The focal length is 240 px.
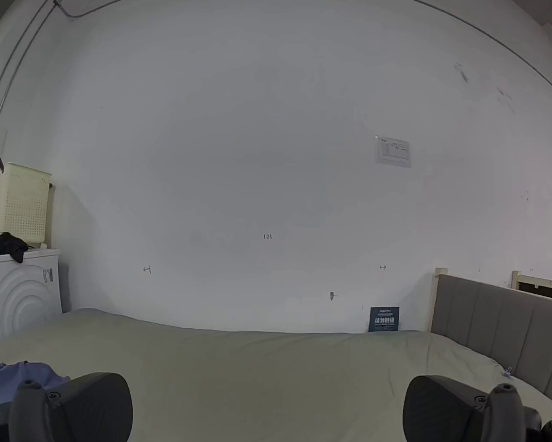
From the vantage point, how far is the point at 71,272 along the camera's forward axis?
1.158 metres

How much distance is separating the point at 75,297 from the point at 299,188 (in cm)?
150.1

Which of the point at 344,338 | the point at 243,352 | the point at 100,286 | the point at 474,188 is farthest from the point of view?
the point at 474,188

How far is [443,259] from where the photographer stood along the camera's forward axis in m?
1.200

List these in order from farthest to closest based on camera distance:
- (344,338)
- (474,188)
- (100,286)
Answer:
(474,188) > (100,286) > (344,338)

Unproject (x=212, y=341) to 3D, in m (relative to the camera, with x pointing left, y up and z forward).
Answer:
(0.267, -0.497, 0.909)

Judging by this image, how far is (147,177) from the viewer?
47.96 inches

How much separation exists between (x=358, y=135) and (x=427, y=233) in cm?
66.0

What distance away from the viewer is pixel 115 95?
49.79 inches

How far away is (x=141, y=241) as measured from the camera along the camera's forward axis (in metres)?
1.183

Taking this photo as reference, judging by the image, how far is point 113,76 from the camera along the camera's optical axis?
4.191 feet

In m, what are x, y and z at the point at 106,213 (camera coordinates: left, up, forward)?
(0.974, 0.074, 1.197)

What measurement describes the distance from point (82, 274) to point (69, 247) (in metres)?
0.203

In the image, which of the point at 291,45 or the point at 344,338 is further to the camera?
the point at 291,45

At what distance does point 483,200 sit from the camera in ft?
4.070

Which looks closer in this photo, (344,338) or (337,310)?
(344,338)

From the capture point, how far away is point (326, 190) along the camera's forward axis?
1.224 meters

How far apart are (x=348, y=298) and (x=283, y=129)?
93.7 centimetres

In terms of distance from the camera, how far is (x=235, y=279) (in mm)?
1167

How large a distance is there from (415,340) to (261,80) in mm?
1579

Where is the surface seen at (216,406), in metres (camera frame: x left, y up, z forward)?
(0.152, -0.465, 0.487)

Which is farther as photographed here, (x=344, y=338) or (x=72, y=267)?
(x=72, y=267)

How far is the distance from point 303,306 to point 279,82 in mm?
1230
